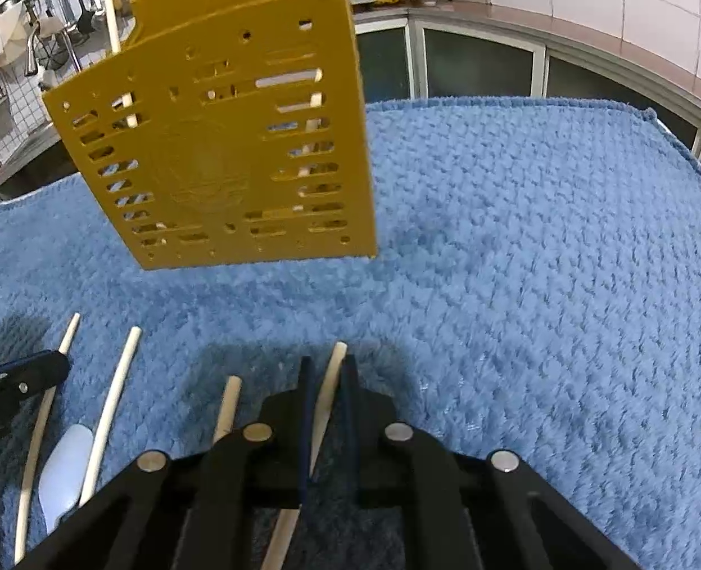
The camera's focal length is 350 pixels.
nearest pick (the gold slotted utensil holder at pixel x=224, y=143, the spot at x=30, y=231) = the gold slotted utensil holder at pixel x=224, y=143
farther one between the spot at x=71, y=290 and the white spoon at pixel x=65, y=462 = the spot at x=71, y=290
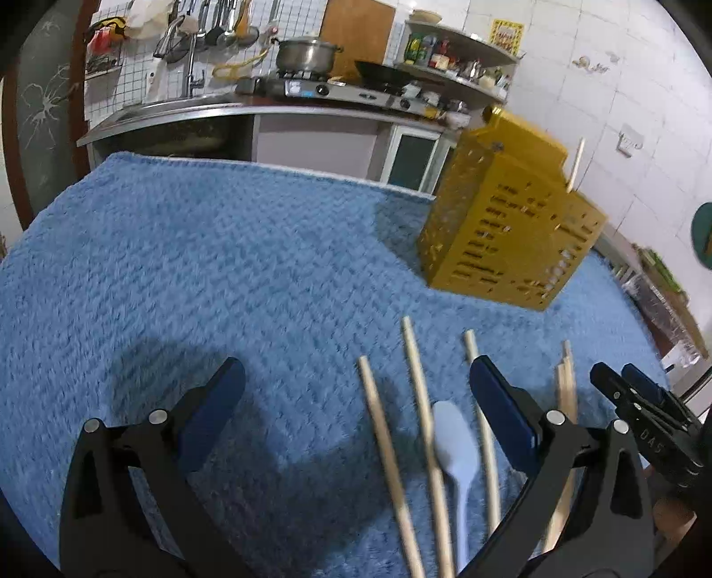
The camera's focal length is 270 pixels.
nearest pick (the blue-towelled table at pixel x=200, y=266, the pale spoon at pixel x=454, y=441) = the pale spoon
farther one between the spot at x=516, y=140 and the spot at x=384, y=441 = the spot at x=516, y=140
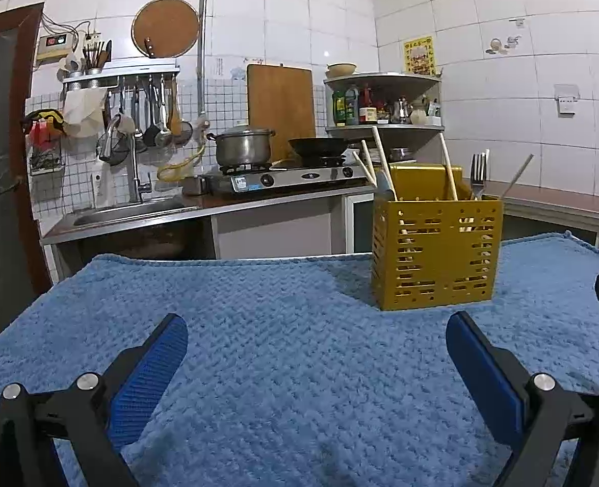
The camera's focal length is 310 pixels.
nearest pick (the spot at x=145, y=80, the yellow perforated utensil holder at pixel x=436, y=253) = the yellow perforated utensil holder at pixel x=436, y=253
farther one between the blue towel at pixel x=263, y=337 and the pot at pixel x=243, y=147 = the pot
